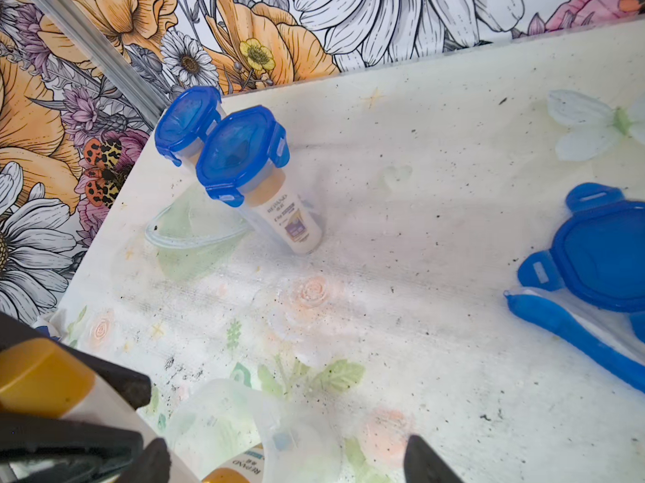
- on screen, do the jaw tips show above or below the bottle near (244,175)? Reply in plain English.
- The jaw tips appear below the bottle near (244,175) in the frame.
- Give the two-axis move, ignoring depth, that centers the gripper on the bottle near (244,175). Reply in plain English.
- Move 3.6 cm to the left and 3.8 cm up to align with the bottle near (244,175).
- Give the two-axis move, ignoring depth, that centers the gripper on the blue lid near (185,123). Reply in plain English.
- Move 11.0 cm to the left and 7.1 cm up to align with the blue lid near (185,123).
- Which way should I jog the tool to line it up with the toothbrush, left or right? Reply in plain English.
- Going by the photo, right.
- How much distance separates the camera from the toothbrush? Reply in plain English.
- Approximately 24.3 cm.
